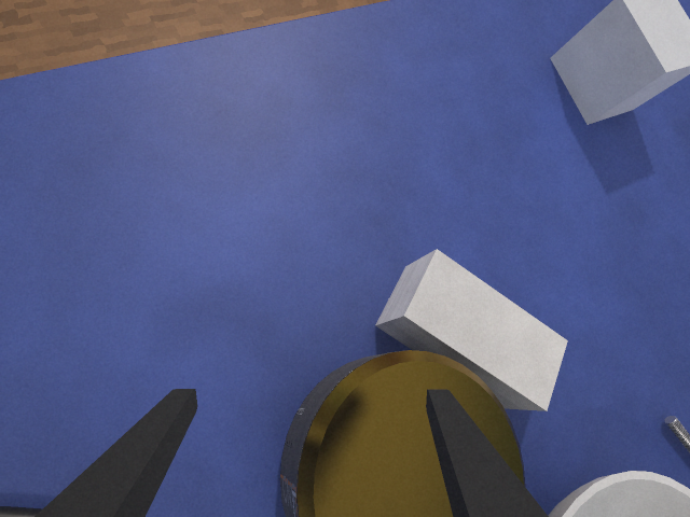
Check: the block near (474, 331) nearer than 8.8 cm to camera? no
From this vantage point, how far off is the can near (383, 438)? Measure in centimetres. 14.1
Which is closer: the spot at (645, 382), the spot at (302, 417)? spot at (302, 417)
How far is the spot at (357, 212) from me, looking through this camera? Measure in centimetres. 20.1
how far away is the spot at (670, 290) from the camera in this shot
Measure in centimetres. 25.7
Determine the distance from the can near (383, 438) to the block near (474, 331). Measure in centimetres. 5.8
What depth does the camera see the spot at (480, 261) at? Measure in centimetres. 21.7
